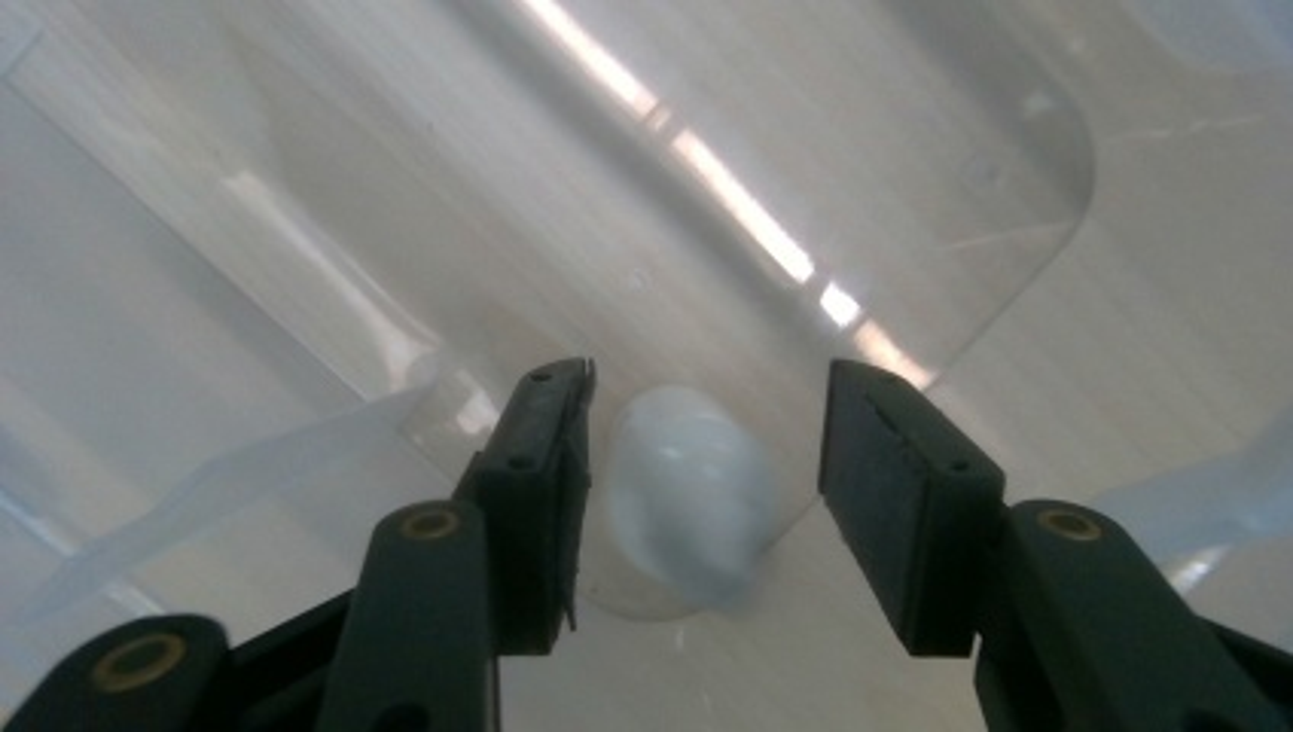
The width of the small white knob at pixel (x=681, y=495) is 4.8 cm.
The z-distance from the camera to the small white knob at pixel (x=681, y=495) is 17.0 cm.
